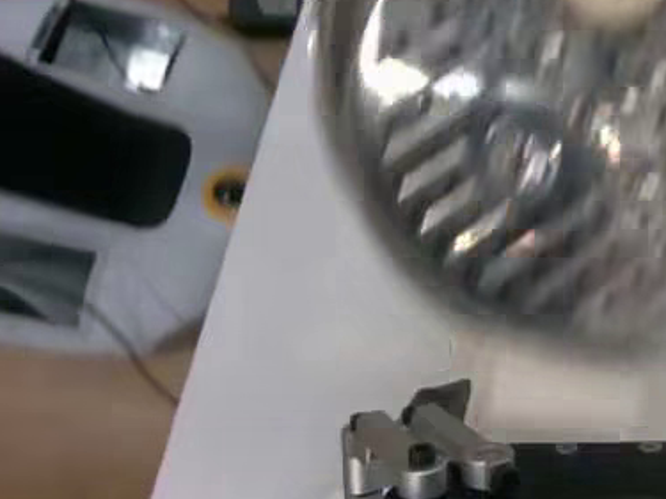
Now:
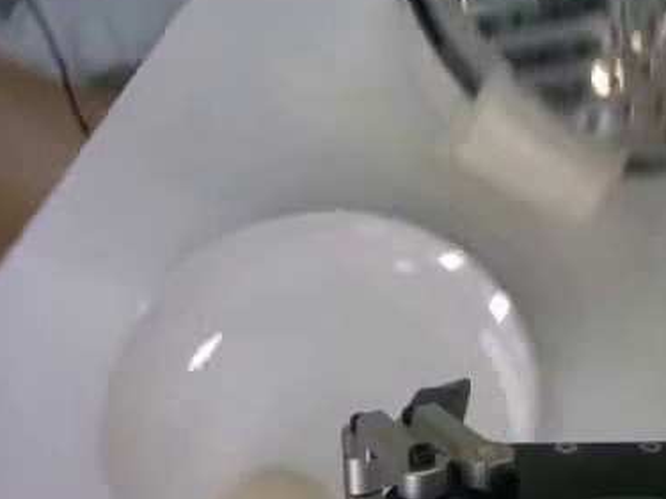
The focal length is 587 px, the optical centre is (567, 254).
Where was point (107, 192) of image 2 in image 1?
out of view
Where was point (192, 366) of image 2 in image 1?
out of view
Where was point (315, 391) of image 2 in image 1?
out of view
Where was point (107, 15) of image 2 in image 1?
[154, 291]
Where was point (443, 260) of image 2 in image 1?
hidden
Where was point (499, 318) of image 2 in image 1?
out of view
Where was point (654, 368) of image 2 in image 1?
out of view
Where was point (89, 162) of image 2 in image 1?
[167, 489]
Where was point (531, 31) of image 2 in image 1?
[523, 246]
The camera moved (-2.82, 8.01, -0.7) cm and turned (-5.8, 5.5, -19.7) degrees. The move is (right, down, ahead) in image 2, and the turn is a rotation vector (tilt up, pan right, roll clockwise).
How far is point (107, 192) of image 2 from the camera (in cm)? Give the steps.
In image 1: out of view, so can't triangulate
Depth ≈ 41.2 cm
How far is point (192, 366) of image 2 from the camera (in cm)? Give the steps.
In image 1: out of view, so can't triangulate
Depth ≈ 42.5 cm
